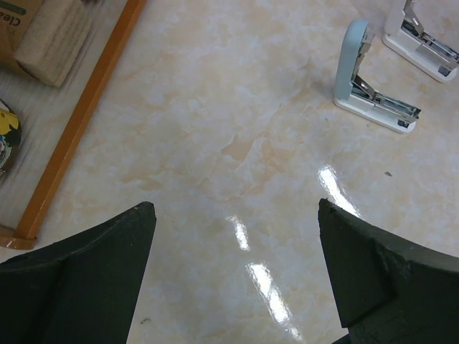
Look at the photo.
To be level with the white stapler at (405,37), the gripper must still advance 282 mm.
In the left-right direction, the white stapler at (405,37) is displaced from the claw by 218 mm right.
